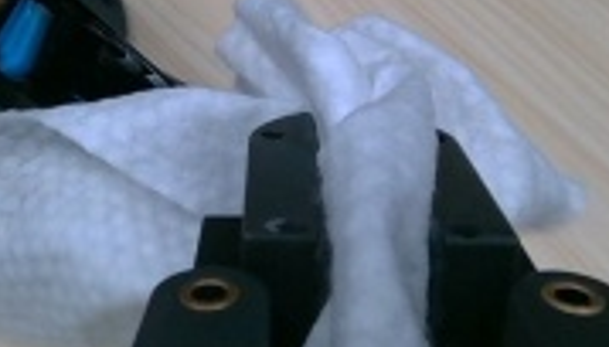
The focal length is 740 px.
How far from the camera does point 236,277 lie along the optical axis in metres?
0.074

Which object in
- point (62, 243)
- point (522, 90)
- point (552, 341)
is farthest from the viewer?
point (522, 90)

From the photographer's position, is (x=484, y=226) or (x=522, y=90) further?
(x=522, y=90)

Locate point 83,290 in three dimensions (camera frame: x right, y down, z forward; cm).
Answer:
(-3.0, 1.6, 10.0)

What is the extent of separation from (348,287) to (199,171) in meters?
0.037

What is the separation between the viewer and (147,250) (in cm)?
9.9

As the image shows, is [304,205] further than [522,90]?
No

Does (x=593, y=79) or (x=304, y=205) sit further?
(x=593, y=79)

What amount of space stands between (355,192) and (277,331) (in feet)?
0.062

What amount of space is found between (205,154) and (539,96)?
146 millimetres

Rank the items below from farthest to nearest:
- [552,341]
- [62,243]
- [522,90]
[522,90], [62,243], [552,341]

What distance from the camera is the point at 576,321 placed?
68 mm

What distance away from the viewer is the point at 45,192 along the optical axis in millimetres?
98

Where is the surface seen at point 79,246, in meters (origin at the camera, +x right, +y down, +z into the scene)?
(-0.030, 0.010, 0.098)

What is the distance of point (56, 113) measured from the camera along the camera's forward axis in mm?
104

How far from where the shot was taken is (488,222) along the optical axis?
8.2 centimetres

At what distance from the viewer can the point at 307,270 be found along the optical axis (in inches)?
3.07

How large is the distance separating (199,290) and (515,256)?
0.108 ft

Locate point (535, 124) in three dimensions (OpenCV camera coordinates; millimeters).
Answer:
(67, -15, 218)

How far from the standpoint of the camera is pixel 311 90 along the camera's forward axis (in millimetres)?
103

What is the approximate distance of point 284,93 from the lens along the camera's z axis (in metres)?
0.115

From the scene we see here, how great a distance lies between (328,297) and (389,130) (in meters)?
0.024

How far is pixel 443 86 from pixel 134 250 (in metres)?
0.055
